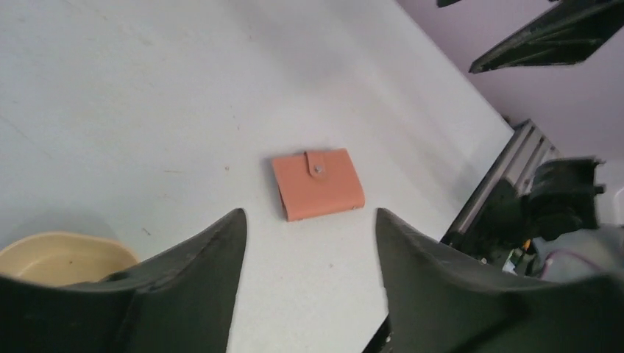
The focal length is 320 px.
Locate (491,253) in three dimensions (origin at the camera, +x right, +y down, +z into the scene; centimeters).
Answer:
(25.9, 11.0, 45.9)

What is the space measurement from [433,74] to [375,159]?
0.875ft

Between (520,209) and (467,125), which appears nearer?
(520,209)

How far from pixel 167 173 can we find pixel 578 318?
13.71 inches

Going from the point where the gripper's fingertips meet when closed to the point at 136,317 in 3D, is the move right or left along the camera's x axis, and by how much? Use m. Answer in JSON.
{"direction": "left", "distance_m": 0.029}

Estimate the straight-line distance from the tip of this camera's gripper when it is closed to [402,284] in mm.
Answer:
63

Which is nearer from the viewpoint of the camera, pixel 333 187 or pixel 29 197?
pixel 29 197

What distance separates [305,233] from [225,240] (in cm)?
26.5

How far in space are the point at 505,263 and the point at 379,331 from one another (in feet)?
0.806

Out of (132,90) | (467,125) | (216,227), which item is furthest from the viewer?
(467,125)

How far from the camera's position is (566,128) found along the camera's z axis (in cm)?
63.2

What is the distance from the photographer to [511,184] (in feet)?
1.793

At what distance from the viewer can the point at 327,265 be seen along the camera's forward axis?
36.1 cm

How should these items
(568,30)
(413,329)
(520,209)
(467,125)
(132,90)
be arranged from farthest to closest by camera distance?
1. (467,125)
2. (520,209)
3. (132,90)
4. (568,30)
5. (413,329)

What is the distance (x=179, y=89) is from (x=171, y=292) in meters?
0.362

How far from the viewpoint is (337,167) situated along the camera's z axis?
39.7 cm

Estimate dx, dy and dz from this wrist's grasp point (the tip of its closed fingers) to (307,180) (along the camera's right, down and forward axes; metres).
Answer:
(-0.005, -0.015, 0.224)

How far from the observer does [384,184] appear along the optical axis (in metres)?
0.442

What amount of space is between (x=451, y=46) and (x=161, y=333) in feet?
2.544

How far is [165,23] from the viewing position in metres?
0.406

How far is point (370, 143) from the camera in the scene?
1.522 feet

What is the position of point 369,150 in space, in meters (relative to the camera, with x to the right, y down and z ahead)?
(0.080, -0.040, 0.458)

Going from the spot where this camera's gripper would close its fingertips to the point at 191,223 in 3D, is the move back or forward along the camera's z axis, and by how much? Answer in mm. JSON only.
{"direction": "forward", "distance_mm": 171}

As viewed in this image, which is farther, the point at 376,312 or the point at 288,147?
the point at 288,147

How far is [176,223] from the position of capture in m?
0.315

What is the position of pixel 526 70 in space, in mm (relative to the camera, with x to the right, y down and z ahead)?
(426, -214, 627)

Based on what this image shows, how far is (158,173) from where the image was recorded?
32.7 cm
